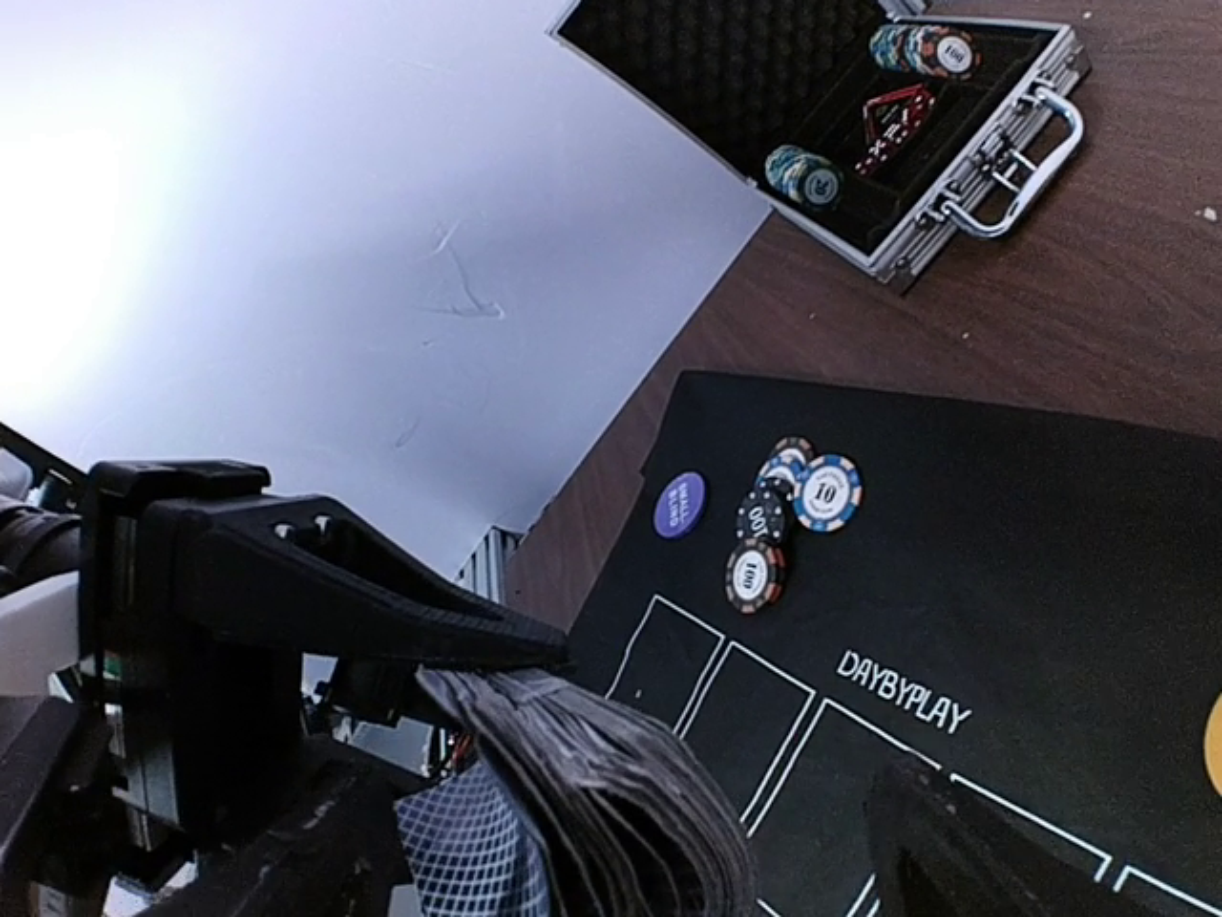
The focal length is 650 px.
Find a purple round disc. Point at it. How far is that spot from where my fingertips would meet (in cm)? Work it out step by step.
Where the fingertips would meet: at (630, 801), depth ≈ 9.2 cm
Purple round disc: at (680, 505), depth ≈ 42.3 cm
Forward = object depth − fingertip depth = 42.3 − 9.2 = 33.1 cm
Right of the fingertips ≈ 3.8 cm
Down from the fingertips ≈ -2.1 cm
Straight-line distance = √(forward² + right² + down²) = √(33.1² + 3.8² + (-2.1)²) = 33.4 cm
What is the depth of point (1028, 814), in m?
0.167
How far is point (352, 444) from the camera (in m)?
0.639
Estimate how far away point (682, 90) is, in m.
0.447
